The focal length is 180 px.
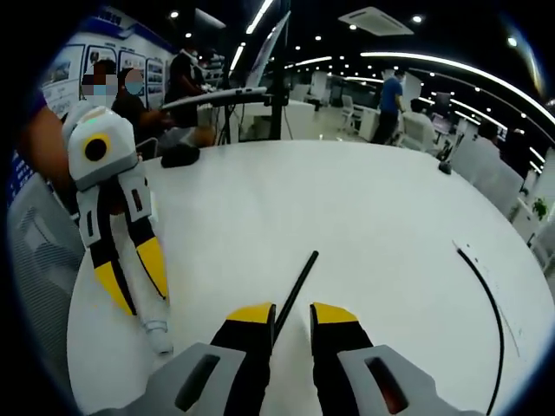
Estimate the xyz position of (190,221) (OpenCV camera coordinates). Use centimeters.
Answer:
(-12.3, 0.6, 21.5)

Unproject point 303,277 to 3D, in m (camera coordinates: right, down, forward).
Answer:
(0.017, 0.056, 0.163)

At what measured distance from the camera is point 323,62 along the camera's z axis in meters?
3.900

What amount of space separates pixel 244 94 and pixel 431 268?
0.502 m

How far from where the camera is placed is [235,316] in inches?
3.32

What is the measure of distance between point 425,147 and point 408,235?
241.6 cm

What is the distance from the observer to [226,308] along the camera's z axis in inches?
5.32

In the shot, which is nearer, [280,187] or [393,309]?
[393,309]

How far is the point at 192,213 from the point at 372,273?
9.15 inches

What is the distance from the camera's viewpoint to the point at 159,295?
0.401 feet

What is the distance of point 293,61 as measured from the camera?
3.837 metres

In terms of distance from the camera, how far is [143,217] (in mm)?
130

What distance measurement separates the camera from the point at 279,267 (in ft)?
0.571

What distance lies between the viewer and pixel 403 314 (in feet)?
0.432

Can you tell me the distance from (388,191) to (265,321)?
32.7 centimetres

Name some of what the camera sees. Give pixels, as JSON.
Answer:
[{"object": "cable", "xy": [300, 282]}]

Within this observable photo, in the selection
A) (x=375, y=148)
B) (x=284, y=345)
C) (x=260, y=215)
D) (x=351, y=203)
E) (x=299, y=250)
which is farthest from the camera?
(x=375, y=148)

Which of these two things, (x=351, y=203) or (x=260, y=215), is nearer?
(x=260, y=215)
